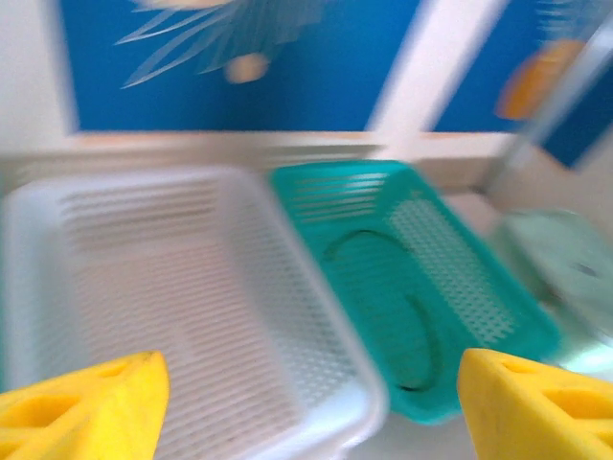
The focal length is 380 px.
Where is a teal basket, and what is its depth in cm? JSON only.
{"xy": [422, 289], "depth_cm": 57.4}
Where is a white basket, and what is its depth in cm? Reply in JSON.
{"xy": [184, 263], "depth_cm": 48.3}
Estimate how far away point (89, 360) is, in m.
0.372
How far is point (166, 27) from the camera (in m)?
0.376
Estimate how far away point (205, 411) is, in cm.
37.1
